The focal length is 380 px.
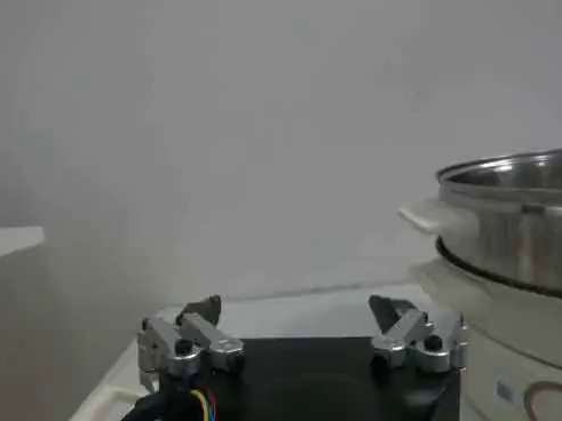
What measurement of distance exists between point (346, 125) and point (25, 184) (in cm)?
59.0

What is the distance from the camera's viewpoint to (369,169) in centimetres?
66.9

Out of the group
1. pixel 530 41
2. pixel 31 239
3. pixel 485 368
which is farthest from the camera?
pixel 530 41

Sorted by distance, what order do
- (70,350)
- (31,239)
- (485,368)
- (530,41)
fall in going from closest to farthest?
(485,368), (31,239), (530,41), (70,350)

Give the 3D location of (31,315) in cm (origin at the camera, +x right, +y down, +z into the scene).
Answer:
(-50.1, 21.0, 74.0)

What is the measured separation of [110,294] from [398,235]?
1.845 feet

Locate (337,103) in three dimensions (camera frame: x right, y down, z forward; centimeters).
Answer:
(9.5, -18.1, 64.5)

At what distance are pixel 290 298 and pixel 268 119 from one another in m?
0.326

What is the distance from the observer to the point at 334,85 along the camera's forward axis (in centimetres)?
63.9

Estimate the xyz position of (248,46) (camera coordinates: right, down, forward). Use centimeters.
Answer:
(-5.3, -27.2, 62.7)

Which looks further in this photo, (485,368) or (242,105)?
(242,105)

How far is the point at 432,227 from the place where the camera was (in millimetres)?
299

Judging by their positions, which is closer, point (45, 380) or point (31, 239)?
point (31, 239)

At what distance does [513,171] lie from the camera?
1.419ft

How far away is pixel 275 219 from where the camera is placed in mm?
690

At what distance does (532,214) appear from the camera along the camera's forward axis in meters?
0.245

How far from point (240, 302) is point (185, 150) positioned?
298mm

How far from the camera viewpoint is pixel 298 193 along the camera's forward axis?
2.230ft

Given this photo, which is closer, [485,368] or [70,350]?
[485,368]

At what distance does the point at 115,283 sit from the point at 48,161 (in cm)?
25.4

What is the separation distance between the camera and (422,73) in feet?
2.076

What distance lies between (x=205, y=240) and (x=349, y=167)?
0.294 metres

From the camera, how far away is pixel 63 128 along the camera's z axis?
0.659 metres
